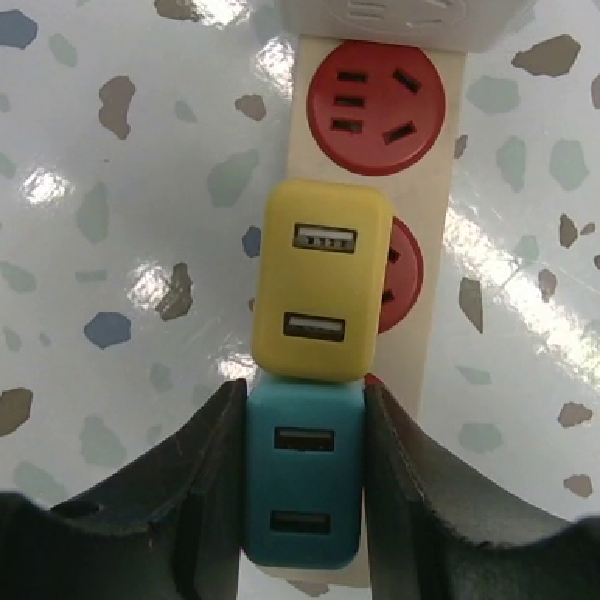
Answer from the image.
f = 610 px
- the yellow adapter long side: 4 cm
- breadth of the free red socket near (376, 106): 4 cm
- line length the yellow adapter near (327, 230) to the free red socket near (376, 106): 6 cm
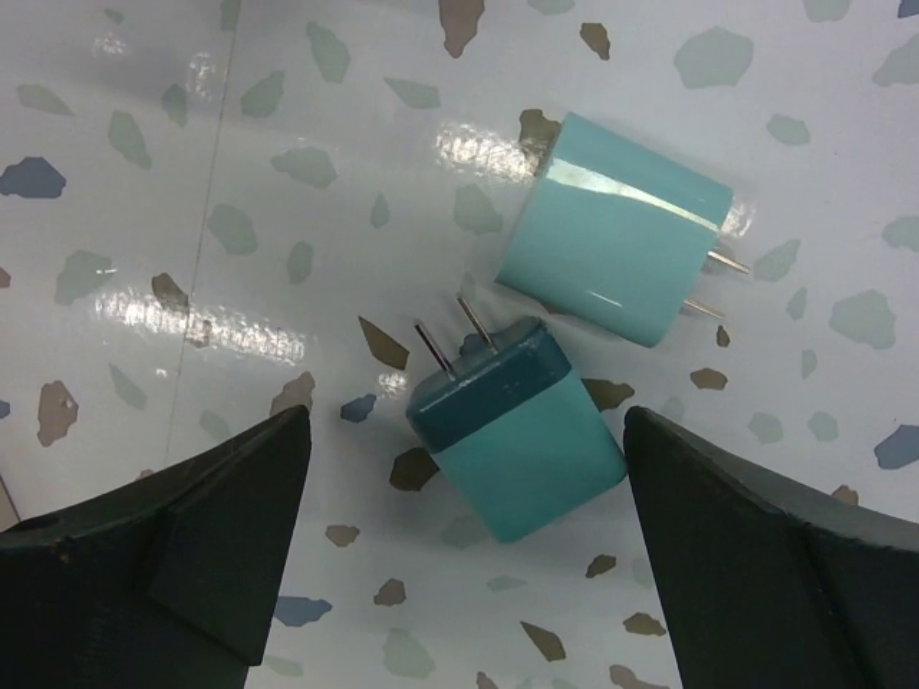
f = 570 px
- breadth of the small teal block near (621, 223): 4 cm
- line length the two-tone teal plug near (509, 422) to the small teal block near (621, 223): 5 cm
